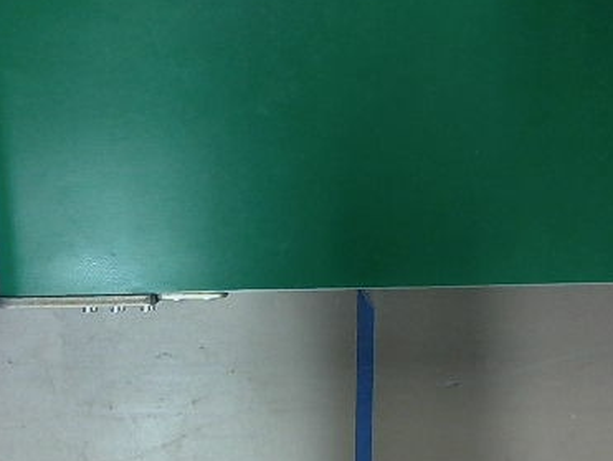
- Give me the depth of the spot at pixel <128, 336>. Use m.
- 0.443 m.
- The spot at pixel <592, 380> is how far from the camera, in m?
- 0.449 m.
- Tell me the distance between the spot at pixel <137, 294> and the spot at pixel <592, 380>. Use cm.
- 27.0 cm.
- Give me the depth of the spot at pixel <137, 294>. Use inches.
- 14.6 in.
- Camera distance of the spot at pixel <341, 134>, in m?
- 0.368 m.
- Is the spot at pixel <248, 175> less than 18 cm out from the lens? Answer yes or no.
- No.
